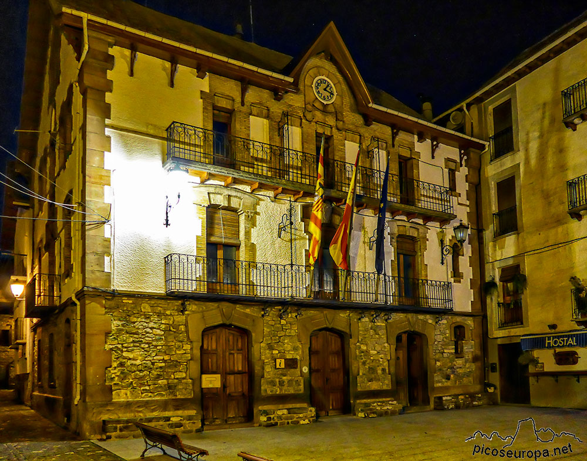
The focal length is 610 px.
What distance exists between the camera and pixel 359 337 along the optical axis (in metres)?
17.4

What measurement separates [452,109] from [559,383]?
406 inches

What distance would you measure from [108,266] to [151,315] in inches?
58.1

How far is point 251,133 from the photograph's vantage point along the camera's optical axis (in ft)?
53.8

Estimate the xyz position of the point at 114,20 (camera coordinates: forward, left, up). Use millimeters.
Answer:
(15398, 4557, 5348)

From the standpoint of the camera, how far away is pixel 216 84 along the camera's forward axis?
52.4 feet

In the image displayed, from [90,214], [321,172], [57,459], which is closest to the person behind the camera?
[57,459]

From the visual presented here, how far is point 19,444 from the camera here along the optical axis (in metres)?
12.1

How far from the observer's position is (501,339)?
65.1ft

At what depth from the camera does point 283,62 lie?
2044 centimetres

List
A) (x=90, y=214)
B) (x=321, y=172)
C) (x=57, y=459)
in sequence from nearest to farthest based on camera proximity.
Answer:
(x=57, y=459) < (x=90, y=214) < (x=321, y=172)

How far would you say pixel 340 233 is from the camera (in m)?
15.8

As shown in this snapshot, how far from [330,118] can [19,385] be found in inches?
644

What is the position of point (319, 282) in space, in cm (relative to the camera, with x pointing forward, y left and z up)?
(1708, -74, -148)

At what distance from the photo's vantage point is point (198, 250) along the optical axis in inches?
585

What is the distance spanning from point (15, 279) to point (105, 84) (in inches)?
281

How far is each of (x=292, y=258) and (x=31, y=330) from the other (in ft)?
32.0

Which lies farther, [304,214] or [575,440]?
[304,214]

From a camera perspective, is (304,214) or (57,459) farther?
(304,214)

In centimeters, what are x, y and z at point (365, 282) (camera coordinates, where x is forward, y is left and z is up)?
(1767, -211, -152)

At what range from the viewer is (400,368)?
61.2 ft

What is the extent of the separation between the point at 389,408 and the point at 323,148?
768cm

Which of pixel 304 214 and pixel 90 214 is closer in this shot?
pixel 90 214
